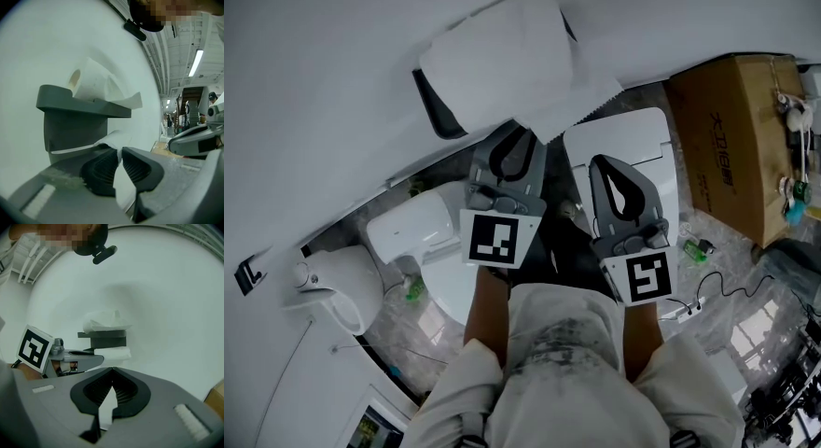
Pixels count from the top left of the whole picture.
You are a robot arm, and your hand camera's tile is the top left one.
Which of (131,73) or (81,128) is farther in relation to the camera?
(131,73)

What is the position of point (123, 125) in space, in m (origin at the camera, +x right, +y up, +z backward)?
(0.051, -0.062, -0.286)

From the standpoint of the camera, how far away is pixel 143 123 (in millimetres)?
505

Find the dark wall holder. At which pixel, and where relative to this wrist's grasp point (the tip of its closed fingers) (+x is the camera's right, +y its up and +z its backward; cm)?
(75, 124), offset (-10.1, 2.6, -3.2)

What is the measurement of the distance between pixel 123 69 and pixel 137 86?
204 millimetres

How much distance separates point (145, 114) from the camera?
22.29 inches

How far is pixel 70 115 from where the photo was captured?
0.442ft

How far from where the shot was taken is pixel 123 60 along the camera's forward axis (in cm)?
33.6

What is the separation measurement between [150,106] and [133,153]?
0.819 m

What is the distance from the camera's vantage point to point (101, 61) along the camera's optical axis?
208mm

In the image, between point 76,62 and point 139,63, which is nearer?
point 76,62

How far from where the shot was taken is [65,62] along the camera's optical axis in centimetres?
12.2

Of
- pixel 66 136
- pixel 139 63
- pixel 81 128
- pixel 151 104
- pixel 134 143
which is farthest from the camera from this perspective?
pixel 151 104

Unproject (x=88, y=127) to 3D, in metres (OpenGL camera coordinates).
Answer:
(-0.061, -0.040, -0.164)

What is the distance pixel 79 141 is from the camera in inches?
5.64

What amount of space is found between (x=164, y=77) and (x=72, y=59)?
2.539 m

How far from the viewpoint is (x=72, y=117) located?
13.7cm

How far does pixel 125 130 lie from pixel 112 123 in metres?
0.100
